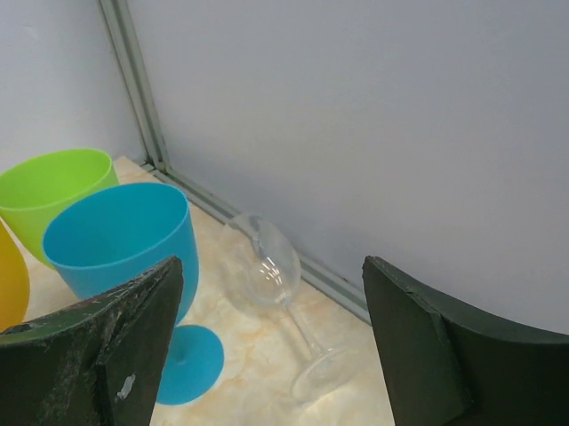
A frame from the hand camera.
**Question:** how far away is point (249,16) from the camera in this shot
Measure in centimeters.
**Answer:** 34.4 centimeters

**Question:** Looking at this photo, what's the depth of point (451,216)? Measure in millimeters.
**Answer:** 292 millimeters

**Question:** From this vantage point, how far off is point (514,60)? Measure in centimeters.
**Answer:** 21.0 centimeters

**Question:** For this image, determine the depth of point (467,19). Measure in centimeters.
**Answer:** 21.7 centimeters

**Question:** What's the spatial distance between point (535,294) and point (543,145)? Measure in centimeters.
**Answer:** 12.3 centimeters

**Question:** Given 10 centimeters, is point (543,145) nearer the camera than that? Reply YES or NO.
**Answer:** NO

